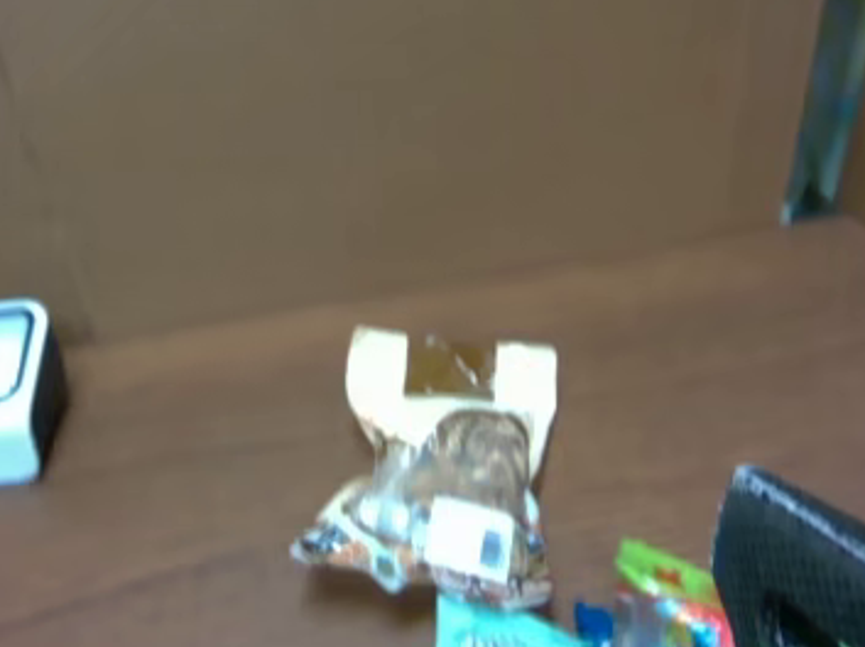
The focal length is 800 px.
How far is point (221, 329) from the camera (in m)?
0.738
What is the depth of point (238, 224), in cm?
71.3
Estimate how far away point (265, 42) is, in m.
0.635
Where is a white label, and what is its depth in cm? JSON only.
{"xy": [466, 550], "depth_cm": 47.1}
